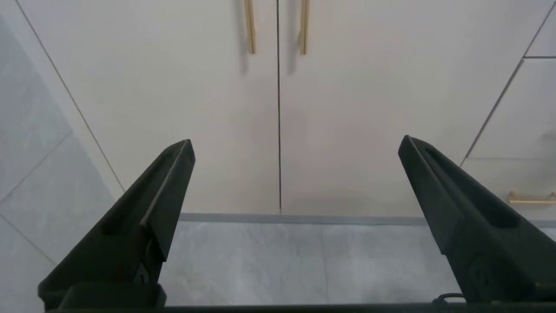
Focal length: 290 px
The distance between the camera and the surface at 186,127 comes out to 56.4cm.
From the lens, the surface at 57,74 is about 48.9cm away.
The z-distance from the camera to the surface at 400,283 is 71.6cm.
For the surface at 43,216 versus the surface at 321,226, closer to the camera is the surface at 43,216.
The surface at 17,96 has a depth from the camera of 46.1cm.
